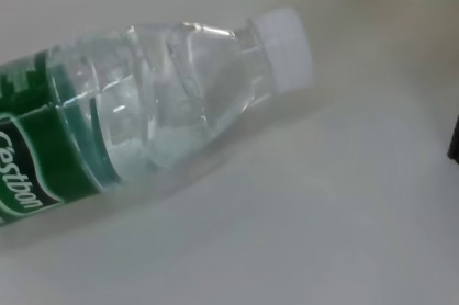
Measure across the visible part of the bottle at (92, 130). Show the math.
Real size ≈ 5.8 cm
Endpoints: (65, 44), (111, 188)
Size in pixels = sqrt((111 - 65)^2 + (188 - 44)^2) = 151 px
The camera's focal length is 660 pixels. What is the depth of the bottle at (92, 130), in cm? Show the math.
Depth = focal length * real size / size in pixels = 660 * 5.8 / 151 = 25.4 cm
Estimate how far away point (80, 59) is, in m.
0.250
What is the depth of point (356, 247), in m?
0.259
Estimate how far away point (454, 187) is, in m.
0.264
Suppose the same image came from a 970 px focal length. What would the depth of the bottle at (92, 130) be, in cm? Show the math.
Depth = focal length * real size / size in pixels = 970 * 5.8 / 151 = 37.3 cm
